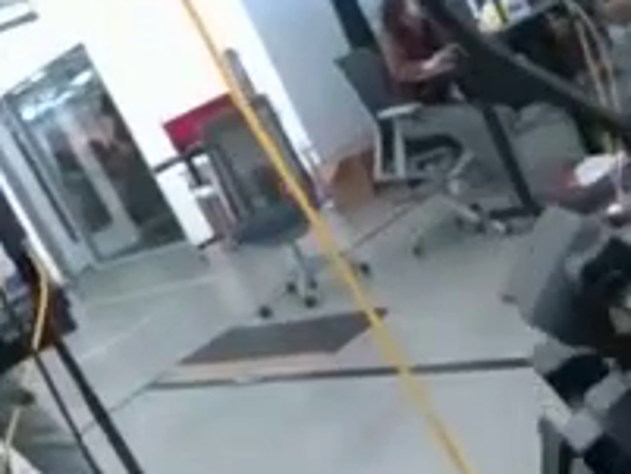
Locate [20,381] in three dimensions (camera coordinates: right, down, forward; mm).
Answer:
(-803, 404, 2891)

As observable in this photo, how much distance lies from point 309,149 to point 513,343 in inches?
101.86

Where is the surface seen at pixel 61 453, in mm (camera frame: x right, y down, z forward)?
(-799, 695, 3301)

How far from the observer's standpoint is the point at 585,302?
0.847ft

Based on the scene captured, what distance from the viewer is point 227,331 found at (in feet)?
18.681

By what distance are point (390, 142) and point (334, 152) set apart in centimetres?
48.9

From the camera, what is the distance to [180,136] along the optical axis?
5801mm

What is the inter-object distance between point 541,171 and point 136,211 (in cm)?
222.0

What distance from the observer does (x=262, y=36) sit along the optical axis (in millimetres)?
5971

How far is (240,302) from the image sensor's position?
5815 mm

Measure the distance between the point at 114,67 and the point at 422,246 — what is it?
1921mm

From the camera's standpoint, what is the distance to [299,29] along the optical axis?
5914 mm

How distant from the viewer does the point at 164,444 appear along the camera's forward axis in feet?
14.388

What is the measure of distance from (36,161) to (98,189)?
34.5 cm

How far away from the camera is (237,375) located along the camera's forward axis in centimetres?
489.6

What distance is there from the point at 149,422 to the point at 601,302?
15.444 feet

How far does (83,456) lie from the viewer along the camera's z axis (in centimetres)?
332.2

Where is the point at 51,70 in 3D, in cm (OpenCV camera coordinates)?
(-136.1, -85.9, 564.6)
